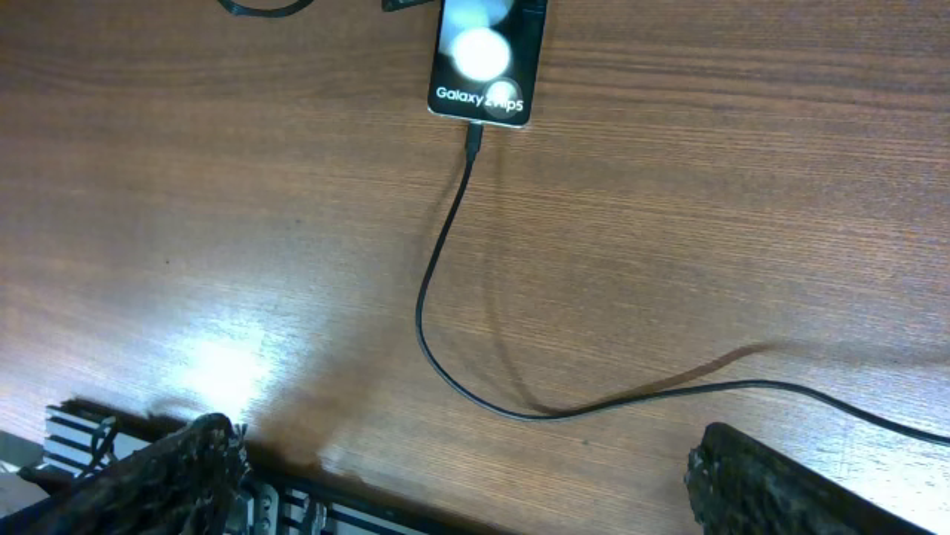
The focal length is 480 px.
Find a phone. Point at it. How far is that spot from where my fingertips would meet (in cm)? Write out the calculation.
Where the fingertips would meet: pixel (469, 444), depth ≈ 9.5 cm
Phone: pixel (486, 58), depth ≈ 33.9 cm
Ahead = object depth − fingertip depth = 33.9 − 9.5 = 24.4 cm
Right of the fingertips ≈ 1.1 cm
Down from the fingertips ≈ -18.1 cm
Distance = √(ahead² + right² + down²) = √(24.4² + 1.1² + (-18.1)²) = 30.4 cm
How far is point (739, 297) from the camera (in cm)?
29.9
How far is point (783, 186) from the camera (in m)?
0.289
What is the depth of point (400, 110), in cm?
36.8
